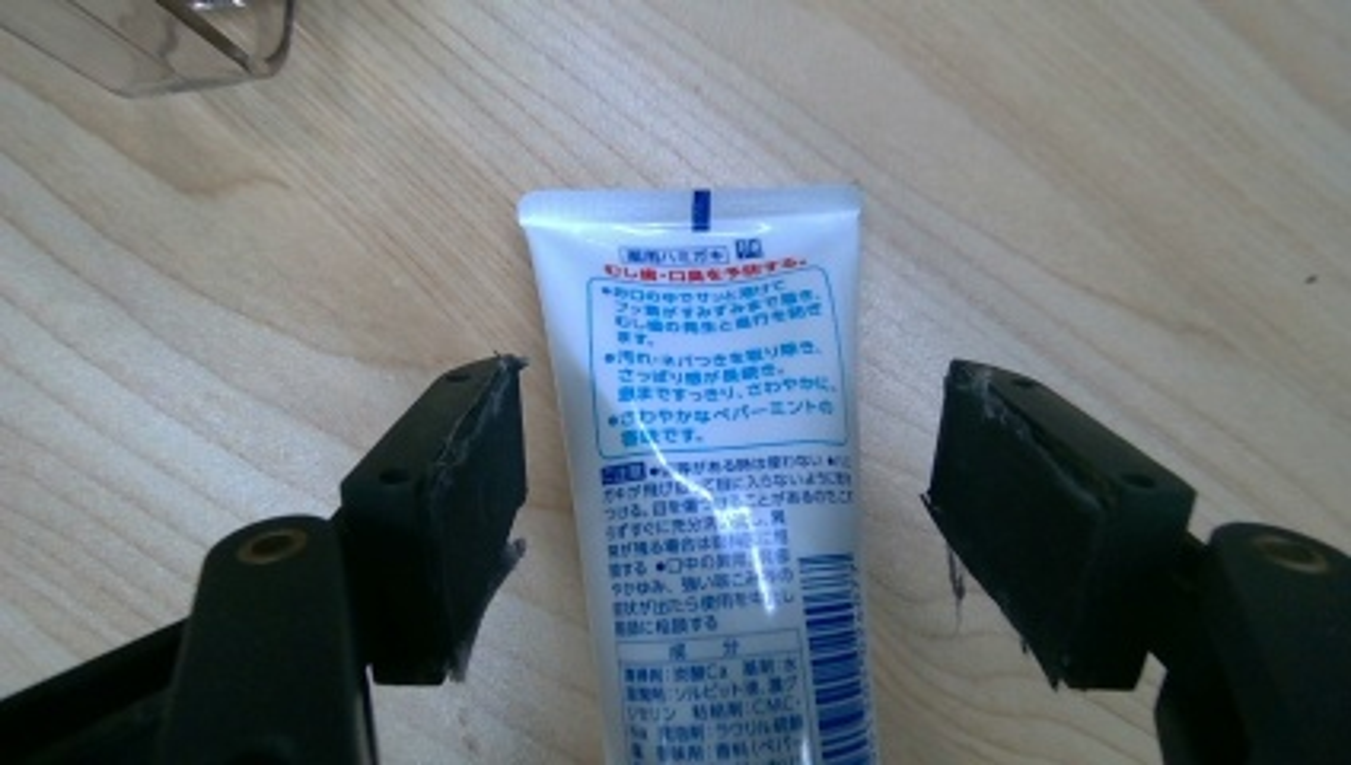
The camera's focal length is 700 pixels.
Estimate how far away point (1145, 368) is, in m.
0.14
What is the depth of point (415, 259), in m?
0.13
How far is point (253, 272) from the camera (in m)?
0.13
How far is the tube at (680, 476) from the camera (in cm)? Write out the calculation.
Actual span: about 4.4 cm
Opposite edges: (570, 480), (857, 472)
Span in the image = sqrt((857 - 570)^2 + (480 - 472)^2) = 287 px
Depth = focal length * actual span / span in the image = 700 * 4.4 / 287 = 10.7 cm
